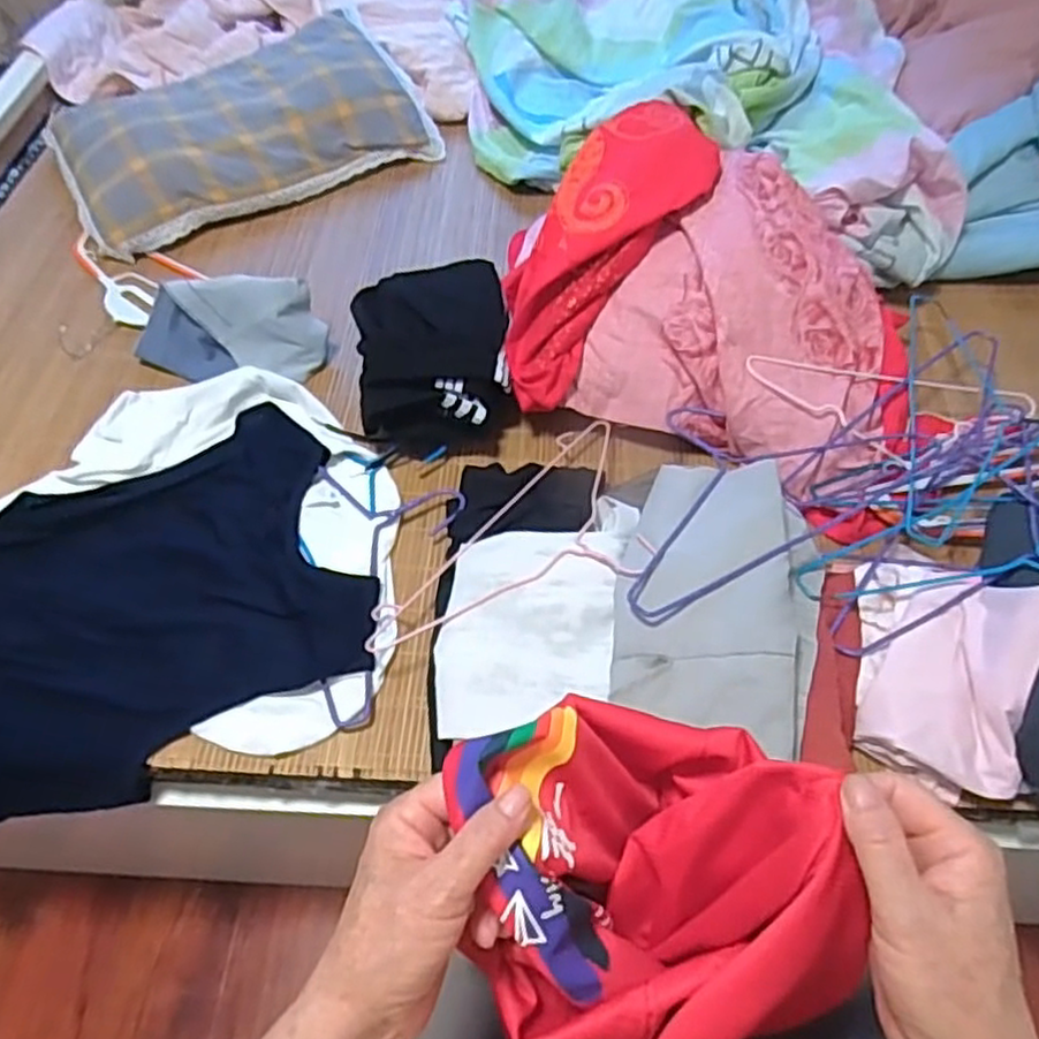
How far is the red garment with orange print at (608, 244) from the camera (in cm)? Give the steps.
Endpoints: (694, 123), (511, 388)
True size ≈ 36.7 cm
Size in the image = √((694 - 511)² + (388 - 123)²) = 322 px
Focal length ≈ 800 px
Depth = focal length · true size / size in the image = 800 · 36.7 / 322 = 91.2 cm
